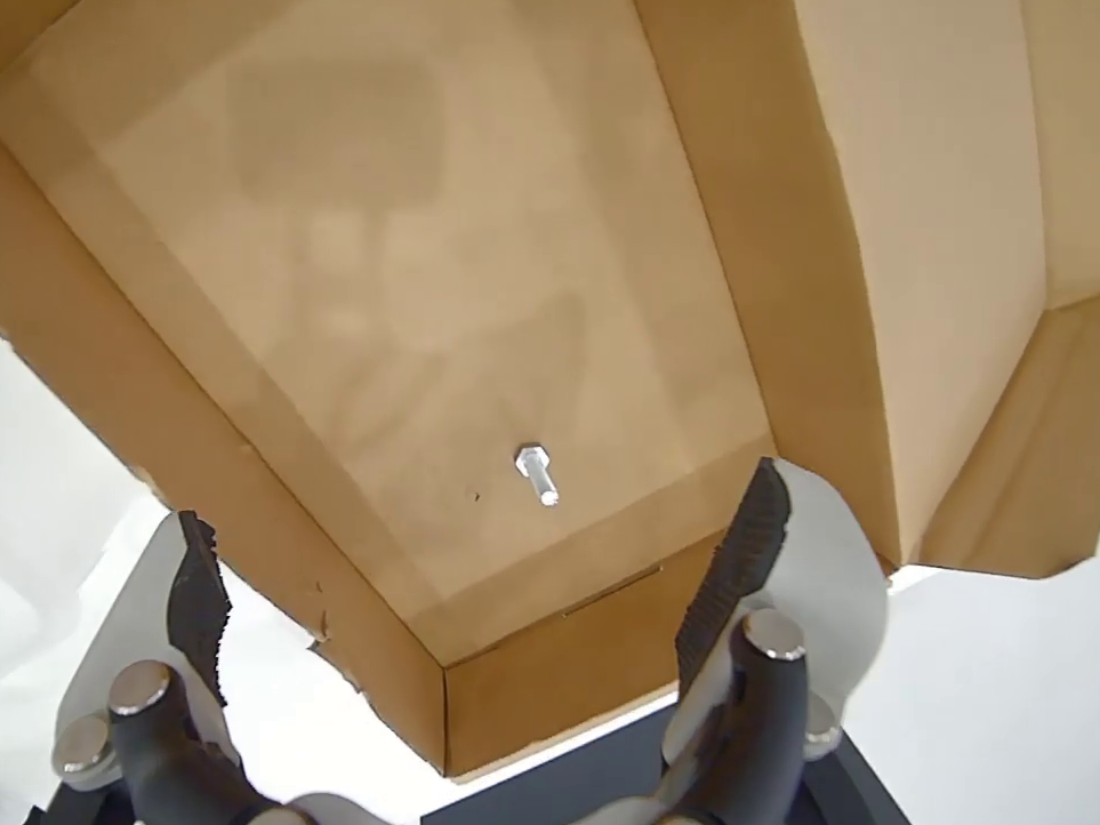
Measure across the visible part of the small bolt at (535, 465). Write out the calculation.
Physical size ≈ 2.9 cm
Endpoints: (522, 446), (559, 499)
Size in the image = √((559 − 522)² + (499 − 446)²) = 65 px
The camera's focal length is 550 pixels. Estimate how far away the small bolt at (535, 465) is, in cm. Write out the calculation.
Depth = focal length × physical size ÷ size in the image = 550 × 2.9 ÷ 65 = 24.5 cm
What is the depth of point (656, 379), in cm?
23.3
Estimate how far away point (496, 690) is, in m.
0.273
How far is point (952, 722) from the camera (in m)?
1.610
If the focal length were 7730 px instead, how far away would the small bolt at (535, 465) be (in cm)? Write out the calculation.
Depth = focal length × physical size ÷ size in the image = 7730 × 2.9 ÷ 65 = 344.9 cm
